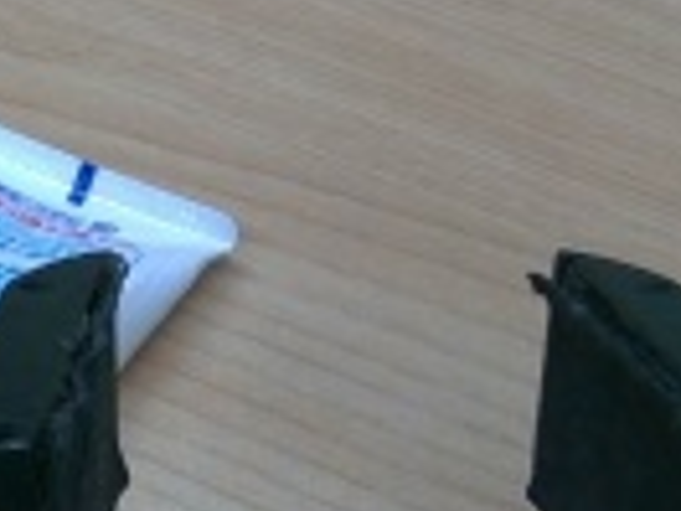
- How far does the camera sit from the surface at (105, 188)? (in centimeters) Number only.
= 19
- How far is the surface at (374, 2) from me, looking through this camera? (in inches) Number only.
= 9
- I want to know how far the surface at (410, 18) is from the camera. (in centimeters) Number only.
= 24
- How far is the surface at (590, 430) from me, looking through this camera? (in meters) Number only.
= 0.09
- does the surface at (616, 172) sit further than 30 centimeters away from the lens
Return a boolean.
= False
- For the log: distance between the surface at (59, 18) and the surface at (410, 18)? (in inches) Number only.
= 3
